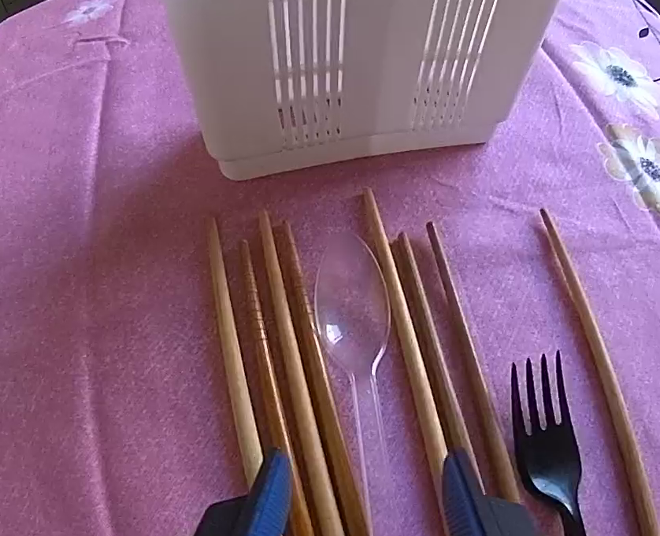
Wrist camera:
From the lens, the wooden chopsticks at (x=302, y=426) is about 0.159 meters away.
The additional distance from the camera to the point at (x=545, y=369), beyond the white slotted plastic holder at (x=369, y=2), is 0.030 meters.
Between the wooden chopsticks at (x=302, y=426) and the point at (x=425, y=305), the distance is 0.064 meters.
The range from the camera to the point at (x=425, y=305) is 0.180 meters.
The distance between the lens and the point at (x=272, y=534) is 0.088 meters.
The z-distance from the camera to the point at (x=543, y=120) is 0.234 meters.
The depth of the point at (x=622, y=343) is 0.174 meters.
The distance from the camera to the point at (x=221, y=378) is 0.170 meters.
